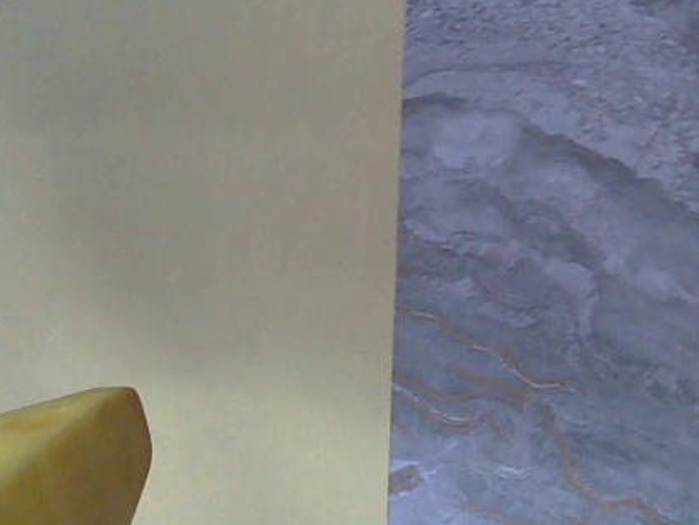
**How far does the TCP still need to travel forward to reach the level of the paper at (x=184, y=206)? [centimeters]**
11.6

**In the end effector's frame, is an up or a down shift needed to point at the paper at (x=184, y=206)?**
down

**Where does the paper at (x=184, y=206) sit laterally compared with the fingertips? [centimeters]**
8.6 left

